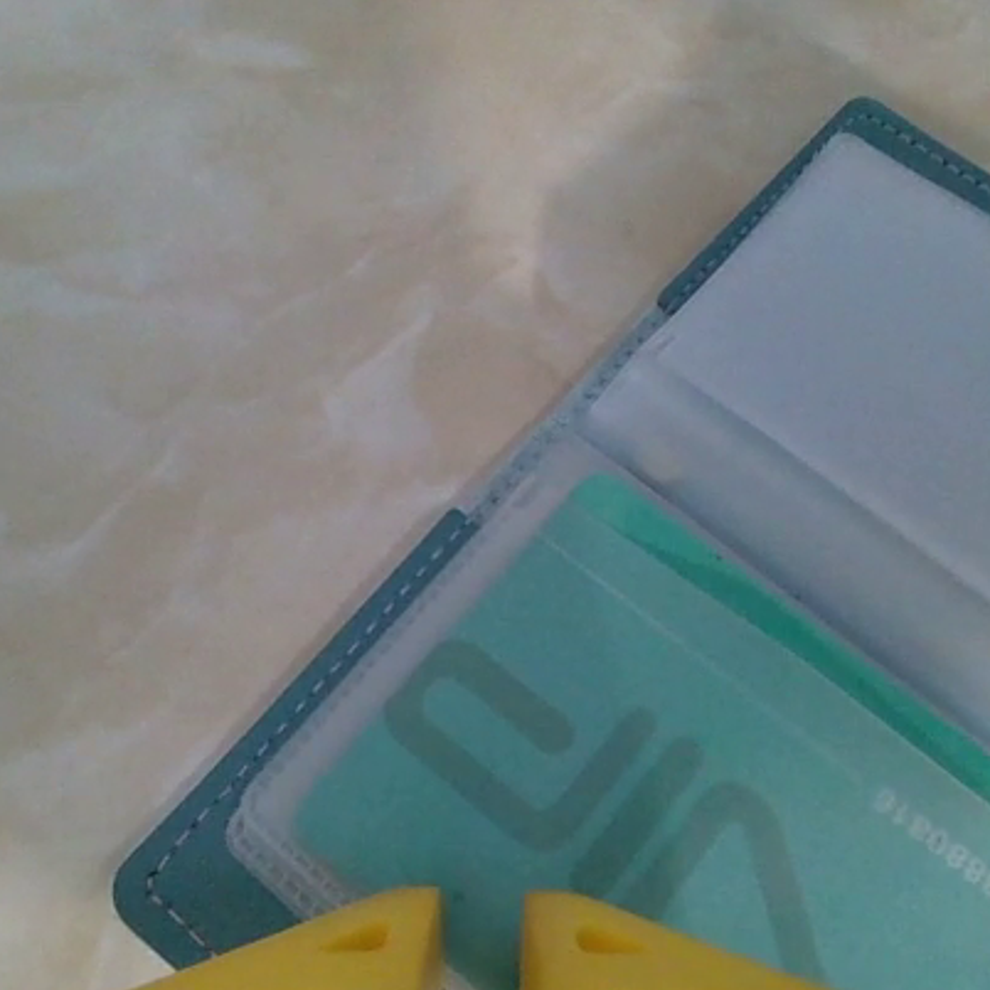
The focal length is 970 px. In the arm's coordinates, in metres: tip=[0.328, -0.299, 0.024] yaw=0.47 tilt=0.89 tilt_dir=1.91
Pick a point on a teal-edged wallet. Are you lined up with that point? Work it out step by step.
Teal-edged wallet: at (195, 875)
Spot straight below the gripper: (475, 943)
Offset right in the image ~ -0.029 m
Offset up in the image ~ 0.007 m
Image right, in the arm's axes = (cos(yaw), sin(yaw)) = (cos(0.47), sin(0.47)) = (0.892, 0.453)
Image up, in the arm's axes = (-sin(yaw), cos(yaw)) = (-0.453, 0.892)
Move = offset right * image right + offset up * image up = -0.029 * (0.892, 0.453) + 0.007 * (-0.453, 0.892) = (-0.029, -0.007) m
New position = tip + move = (0.328, -0.299) + (-0.029, -0.007) = (0.299, -0.306) m
Length of the move = sqrt((-0.029)**2 + (-0.007)**2) = 0.030 m
Lined up (within 0.02 m)? 0.030 >= 0.02, so no
